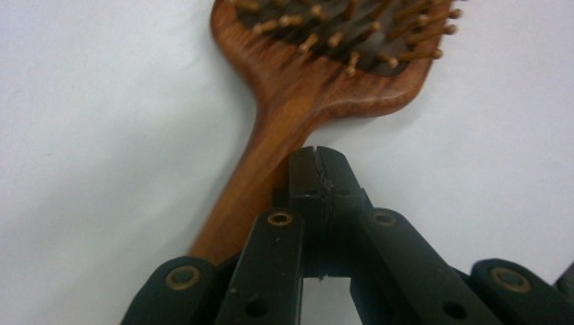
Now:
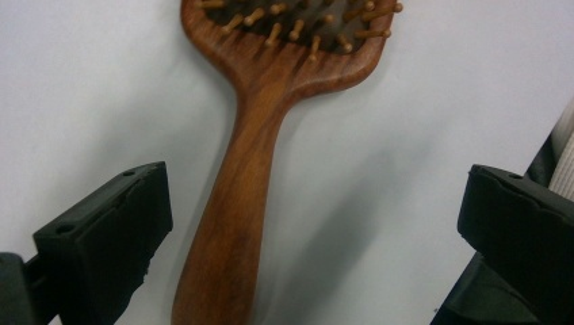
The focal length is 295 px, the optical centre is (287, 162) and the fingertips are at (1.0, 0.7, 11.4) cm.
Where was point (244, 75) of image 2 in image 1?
[268, 84]
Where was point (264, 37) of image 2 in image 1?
[296, 47]
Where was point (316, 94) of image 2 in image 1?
[347, 115]
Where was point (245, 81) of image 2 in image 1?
[269, 92]
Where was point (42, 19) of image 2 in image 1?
out of view
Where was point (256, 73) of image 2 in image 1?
[282, 84]
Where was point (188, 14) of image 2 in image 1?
[220, 15]
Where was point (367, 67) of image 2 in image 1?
[408, 93]
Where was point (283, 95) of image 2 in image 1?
[310, 112]
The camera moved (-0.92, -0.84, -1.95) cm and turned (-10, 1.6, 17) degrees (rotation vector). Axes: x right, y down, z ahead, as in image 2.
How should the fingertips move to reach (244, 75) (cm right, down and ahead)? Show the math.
Same point in image 1: (268, 84)
Lens distortion: small
With the camera's turn undone = (268, 84) rotated by (10, -1.6, -17) degrees = (227, 37)
Shift in y = 37 - 75 = -38 px
Pixels from centre = 37 - 162 = -125 px
Depth = (focal length × move down - pixels from centre × move ahead) / shift = (295 × (-0.84) - (-125) × (-1.95)) / (-38) = (-247.8 - 243.75) / (-38) = -491.55 / (-38) = 12.9 cm
Right of the camera = (x - centre x) × depth / focal length = (244 - 287) × 12.9 / 295 = -1.9 cm
Down from the camera = (y - centre y) × depth / focal length = (75 - 162) × 12.9 / 295 = -3.8 cm
Offset = (right, down, depth) - fingertips = (-1.9, -3.8, 12.9) - (1.0, 0.7, 11.4) = (-2.9, -4.5, 1.5) cm
Is that point where the fingertips would close? no
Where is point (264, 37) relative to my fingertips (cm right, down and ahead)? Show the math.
Same point in image 1: (296, 47)
Lens distortion: small
With the camera's turn undone = (296, 47) rotated by (10, -1.6, -17) degrees = (243, -13)
Shift in y = -13 - 37 = -50 px
Pixels from centre = -13 - 162 = -175 px
Depth = (focal length × move down - pixels from centre × move ahead) / shift = (295 × (-0.84) - (-175) × (-1.95)) / (-50) = (-247.8 - 341.25) / (-50) = -589.05 / (-50) = 11.8 cm
Right of the camera = (x - centre x) × depth / focal length = (264 - 287) × 11.8 / 295 = -0.9 cm
Down from the camera = (y - centre y) × depth / focal length = (37 - 162) × 11.8 / 295 = -5.0 cm
Offset = (right, down, depth) - fingertips = (-0.9, -5.0, 11.8) - (1.0, 0.7, 11.4) = (-1.9, -5.7, 0.4) cm
Is that point where the fingertips would close? no
